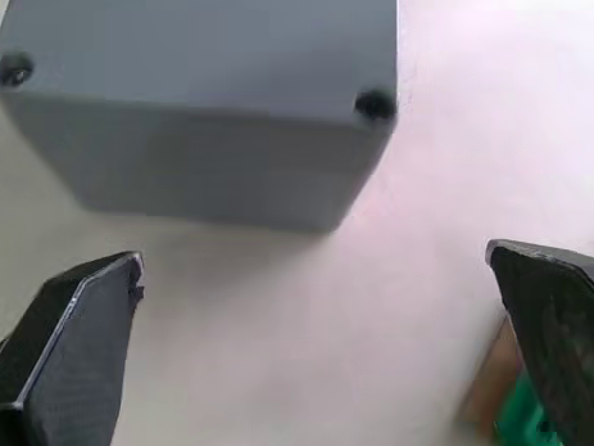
the lid at (212, 19) observed depth - 3.6 inches
depth order the spot at (562, 280) vs the spot at (359, 258) - farther - the spot at (359, 258)
measured depth of the spot at (72, 352) - 2.6 inches
